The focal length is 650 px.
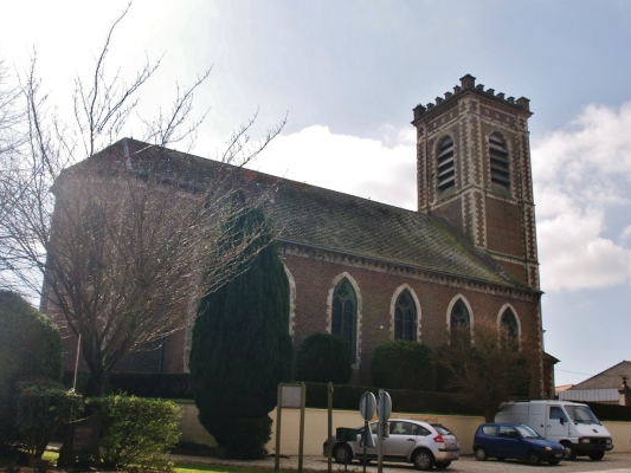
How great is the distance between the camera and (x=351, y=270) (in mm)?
26239

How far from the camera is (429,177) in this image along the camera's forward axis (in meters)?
39.4

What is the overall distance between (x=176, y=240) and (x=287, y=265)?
1396 cm

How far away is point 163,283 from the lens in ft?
34.8

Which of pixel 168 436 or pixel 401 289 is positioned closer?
pixel 168 436

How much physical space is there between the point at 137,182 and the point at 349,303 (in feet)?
51.6

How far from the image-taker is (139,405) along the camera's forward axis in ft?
37.4

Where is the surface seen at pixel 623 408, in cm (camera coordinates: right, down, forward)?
(1321, 739, 2800)

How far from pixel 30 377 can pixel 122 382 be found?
34.0 feet

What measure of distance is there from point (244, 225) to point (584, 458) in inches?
576

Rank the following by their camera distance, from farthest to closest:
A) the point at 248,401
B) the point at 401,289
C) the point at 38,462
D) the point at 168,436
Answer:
the point at 401,289 > the point at 248,401 > the point at 168,436 > the point at 38,462

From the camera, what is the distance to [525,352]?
2466 centimetres

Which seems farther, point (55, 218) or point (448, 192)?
point (448, 192)

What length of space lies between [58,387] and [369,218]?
2227 centimetres

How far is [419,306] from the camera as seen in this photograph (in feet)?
91.9

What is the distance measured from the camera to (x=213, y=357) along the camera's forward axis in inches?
664

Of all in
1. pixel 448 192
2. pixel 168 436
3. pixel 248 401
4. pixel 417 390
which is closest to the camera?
pixel 168 436

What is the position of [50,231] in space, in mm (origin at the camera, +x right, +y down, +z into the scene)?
(-4224, -85, 10202)

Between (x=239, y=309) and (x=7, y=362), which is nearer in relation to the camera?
(x=7, y=362)

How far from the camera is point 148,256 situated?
33.1 ft

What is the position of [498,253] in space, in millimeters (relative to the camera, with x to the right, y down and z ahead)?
(9851, 922, 34903)

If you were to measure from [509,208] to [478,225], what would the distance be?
9.79ft

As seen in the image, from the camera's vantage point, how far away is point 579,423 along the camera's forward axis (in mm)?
20949
